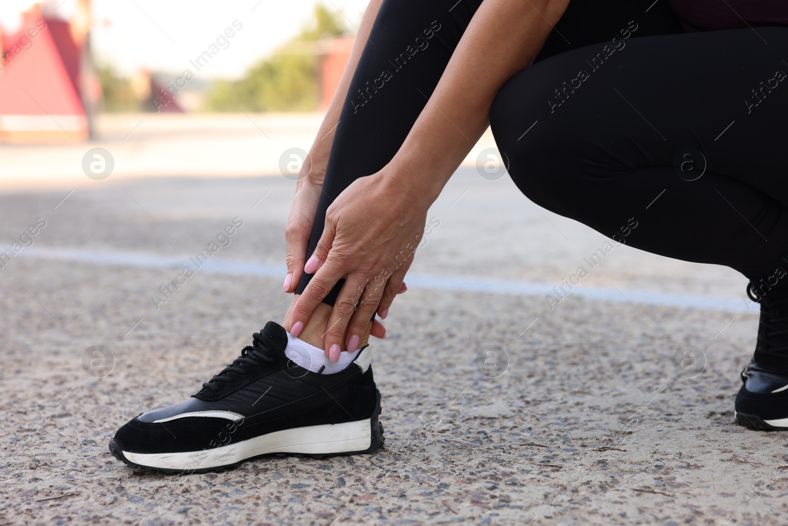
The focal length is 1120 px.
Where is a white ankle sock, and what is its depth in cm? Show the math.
Pixel: (315, 356)
Endpoints: (285, 348), (349, 364)
Apparent span = sqrt((349 - 285)^2 + (364 - 348)^2) = 66 px
Real span: about 6.4 cm
Depth = focal length * real span / apparent span = 1120 * 6.4 / 66 = 108.6 cm
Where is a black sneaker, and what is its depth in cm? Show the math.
Pixel: (258, 414)
Endpoints: (110, 442), (379, 393)
Apparent span = sqrt((379 - 110)^2 + (442 - 393)^2) = 273 px
Real span: about 26.7 cm
Depth = focal length * real span / apparent span = 1120 * 26.7 / 273 = 109.5 cm
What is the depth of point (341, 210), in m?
1.03
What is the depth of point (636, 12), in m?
1.11
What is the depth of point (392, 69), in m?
1.09
